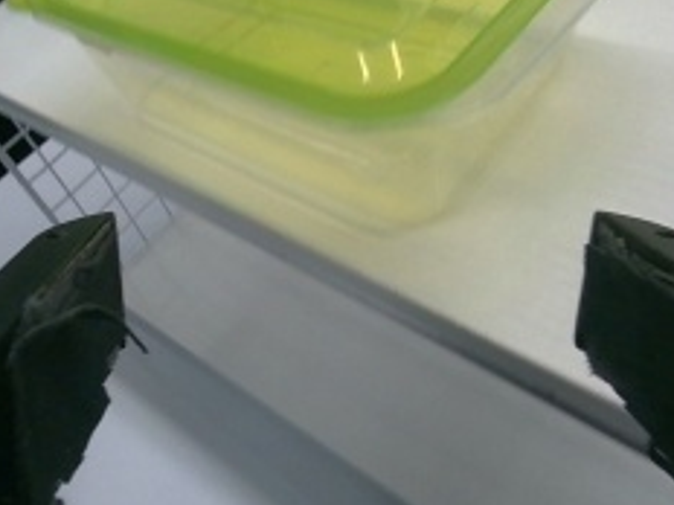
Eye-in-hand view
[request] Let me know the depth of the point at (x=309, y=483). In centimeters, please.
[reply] 33.0 cm
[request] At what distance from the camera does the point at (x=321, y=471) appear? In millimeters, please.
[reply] 333 mm
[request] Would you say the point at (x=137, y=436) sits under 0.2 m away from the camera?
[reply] Nope
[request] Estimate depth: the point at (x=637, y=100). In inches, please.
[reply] 6.7 in
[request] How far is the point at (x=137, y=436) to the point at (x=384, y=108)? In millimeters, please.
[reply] 311 mm
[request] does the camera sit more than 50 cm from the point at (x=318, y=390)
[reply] Nope
